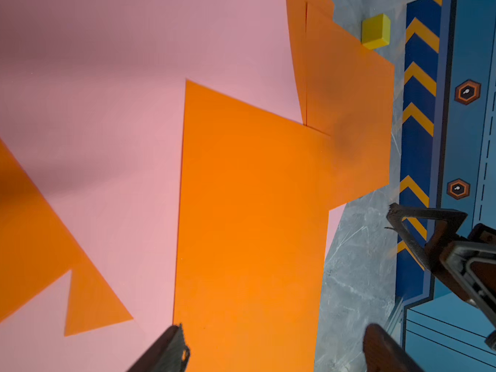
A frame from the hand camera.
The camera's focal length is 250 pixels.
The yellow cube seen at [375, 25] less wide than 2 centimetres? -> No
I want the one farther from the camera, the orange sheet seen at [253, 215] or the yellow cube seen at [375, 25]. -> yellow cube
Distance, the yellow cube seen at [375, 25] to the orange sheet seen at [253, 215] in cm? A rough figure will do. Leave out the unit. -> 30
